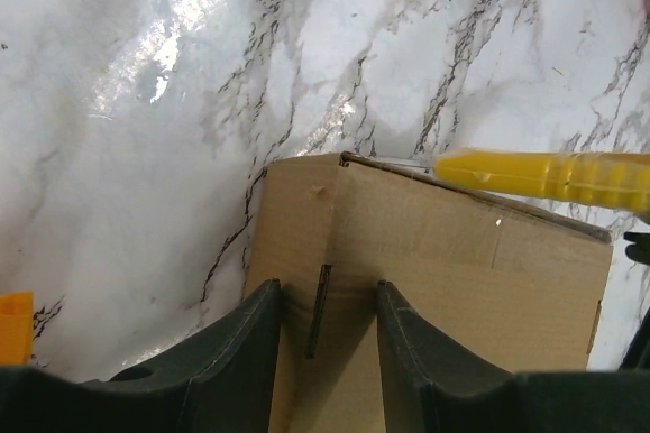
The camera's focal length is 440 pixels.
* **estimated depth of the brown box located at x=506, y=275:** 0.18 m
